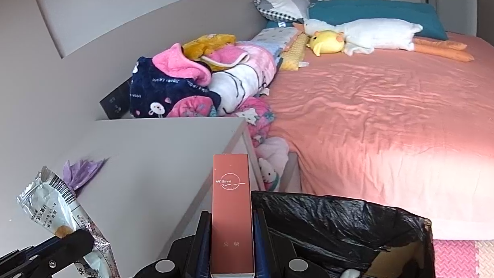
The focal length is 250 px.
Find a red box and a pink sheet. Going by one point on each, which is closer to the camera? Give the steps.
Red box: pixel (233, 251), depth ≈ 10.1 cm
Pink sheet: pixel (426, 159), depth ≈ 58.9 cm
Compare the depths: 10.1 < 58.9
Answer: red box
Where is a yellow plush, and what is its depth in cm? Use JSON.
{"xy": [325, 41], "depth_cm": 120.1}
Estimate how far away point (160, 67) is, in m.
0.65
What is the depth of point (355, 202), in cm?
33.8
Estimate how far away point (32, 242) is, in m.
0.32
